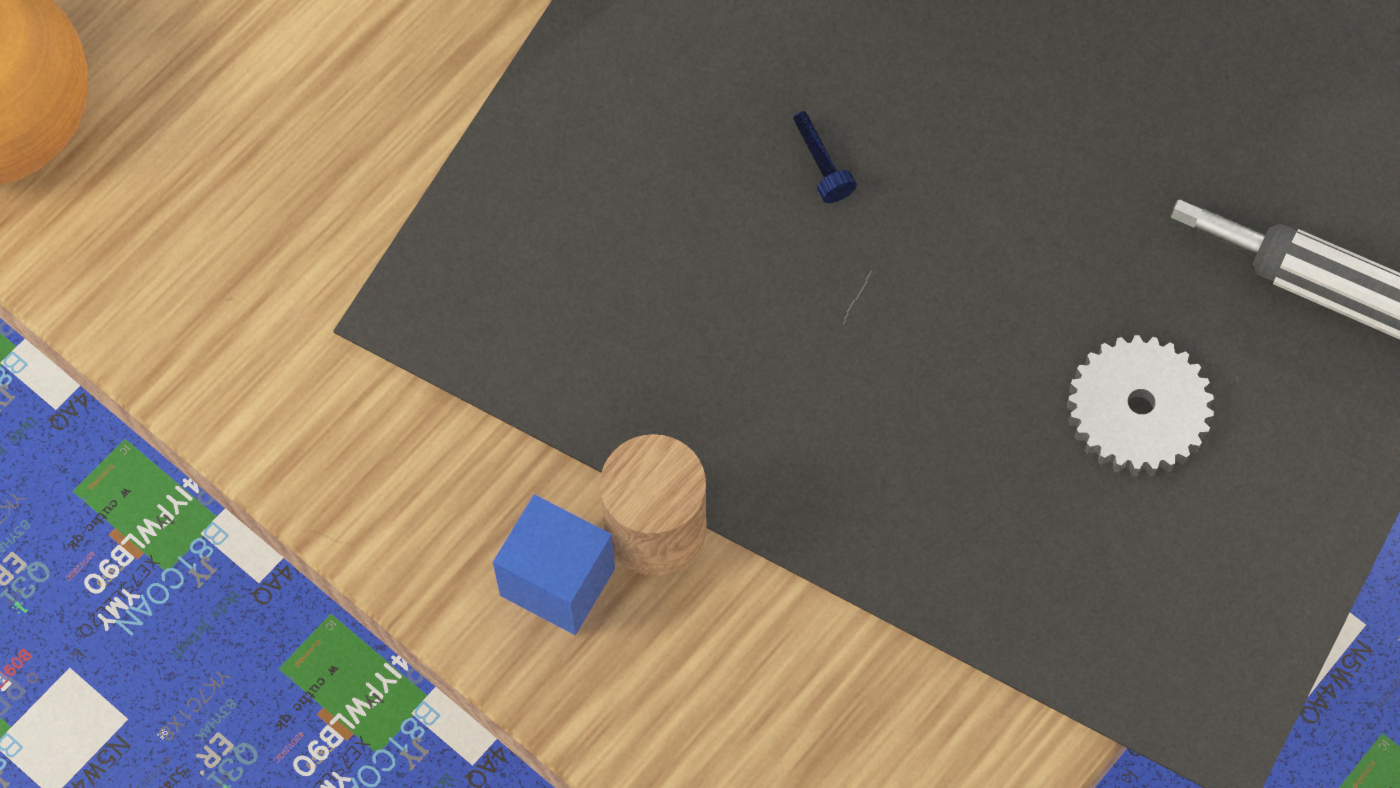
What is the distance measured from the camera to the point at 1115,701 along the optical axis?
1.038 m

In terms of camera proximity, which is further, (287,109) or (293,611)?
(293,611)

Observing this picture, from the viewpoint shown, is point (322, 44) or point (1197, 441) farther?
point (322, 44)

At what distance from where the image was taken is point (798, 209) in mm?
1114

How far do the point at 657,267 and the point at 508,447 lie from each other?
9.1 centimetres

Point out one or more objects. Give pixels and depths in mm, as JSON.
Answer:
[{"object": "cylinder", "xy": [654, 504], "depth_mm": 1020}, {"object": "block", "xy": [554, 564], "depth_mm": 1022}]

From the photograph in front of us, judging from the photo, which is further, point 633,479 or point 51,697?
point 51,697

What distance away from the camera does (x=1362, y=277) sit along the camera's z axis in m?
1.078

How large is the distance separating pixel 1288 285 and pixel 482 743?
71.1 cm

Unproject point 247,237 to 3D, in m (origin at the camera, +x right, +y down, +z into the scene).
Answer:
(-0.173, -0.060, 1.113)

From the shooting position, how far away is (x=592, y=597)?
1047mm

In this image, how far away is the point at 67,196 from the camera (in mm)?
1120

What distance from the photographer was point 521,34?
114.6 cm

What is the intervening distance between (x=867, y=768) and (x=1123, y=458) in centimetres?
14.9

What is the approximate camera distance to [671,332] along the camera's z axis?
109.4 cm

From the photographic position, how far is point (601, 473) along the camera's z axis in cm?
102.4

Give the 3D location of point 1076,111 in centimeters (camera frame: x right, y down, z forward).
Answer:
(14.6, -10.9, 112.9)

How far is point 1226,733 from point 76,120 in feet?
1.576
